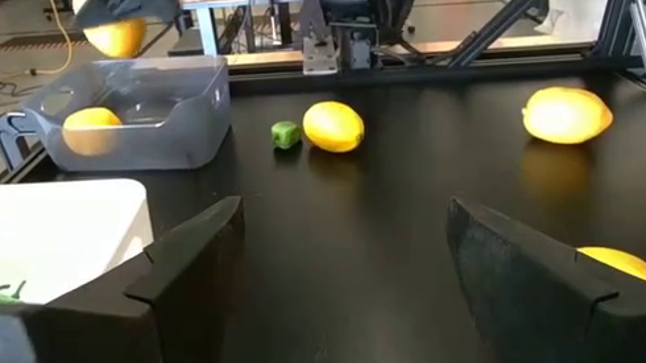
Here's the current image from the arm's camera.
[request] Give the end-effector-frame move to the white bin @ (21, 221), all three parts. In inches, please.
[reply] Estimate: 8 inches to the left, 4 inches down and 6 inches forward.
